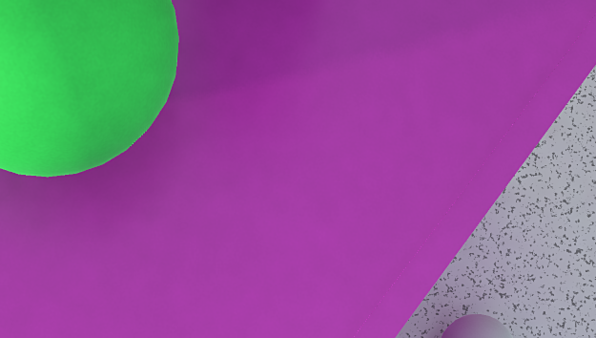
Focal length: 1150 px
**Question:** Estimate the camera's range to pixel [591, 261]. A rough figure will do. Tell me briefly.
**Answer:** The camera is separated from pixel [591, 261] by 68 centimetres.

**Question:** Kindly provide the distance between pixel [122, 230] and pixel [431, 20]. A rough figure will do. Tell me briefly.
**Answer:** A straight line from pixel [122, 230] to pixel [431, 20] would be 10 centimetres long.

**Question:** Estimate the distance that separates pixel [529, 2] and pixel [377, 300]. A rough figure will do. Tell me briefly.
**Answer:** Pixel [529, 2] and pixel [377, 300] sit about 9 centimetres from each other.

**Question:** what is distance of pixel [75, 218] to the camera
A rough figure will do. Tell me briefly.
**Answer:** The distance between the lens and pixel [75, 218] is 28 centimetres.

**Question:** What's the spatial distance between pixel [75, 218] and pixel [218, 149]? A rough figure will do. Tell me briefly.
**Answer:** Going straight from pixel [75, 218] to pixel [218, 149] covers 4 centimetres.

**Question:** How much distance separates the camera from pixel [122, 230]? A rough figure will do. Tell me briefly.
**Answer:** Looking through the camera, pixel [122, 230] is about 28 centimetres away.

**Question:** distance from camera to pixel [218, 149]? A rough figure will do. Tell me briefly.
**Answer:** Looking through the camera, pixel [218, 149] is about 29 centimetres away.

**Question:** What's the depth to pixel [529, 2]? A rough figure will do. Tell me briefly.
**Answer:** Looking through the camera, pixel [529, 2] is about 31 centimetres away.

